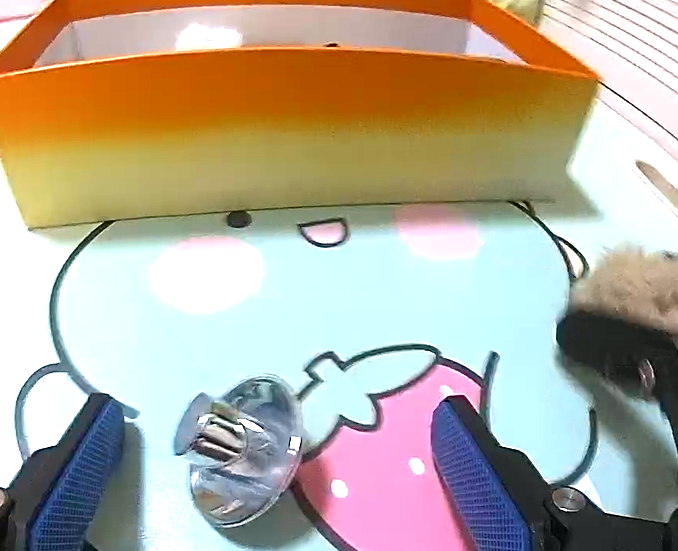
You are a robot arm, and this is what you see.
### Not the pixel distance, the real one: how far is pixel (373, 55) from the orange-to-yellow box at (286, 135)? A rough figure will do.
42 millimetres.

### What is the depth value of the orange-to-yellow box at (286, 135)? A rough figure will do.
163 millimetres.

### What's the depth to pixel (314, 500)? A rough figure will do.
121 millimetres.

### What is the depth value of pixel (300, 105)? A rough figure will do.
154 millimetres.

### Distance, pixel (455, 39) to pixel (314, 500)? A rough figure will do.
269 millimetres.

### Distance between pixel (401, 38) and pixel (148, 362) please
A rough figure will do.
231 millimetres.

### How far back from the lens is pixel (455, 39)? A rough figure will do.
270 millimetres.

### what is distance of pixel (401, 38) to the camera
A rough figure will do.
263 millimetres.

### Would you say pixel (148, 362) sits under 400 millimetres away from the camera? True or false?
True.

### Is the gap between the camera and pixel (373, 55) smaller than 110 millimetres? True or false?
False.

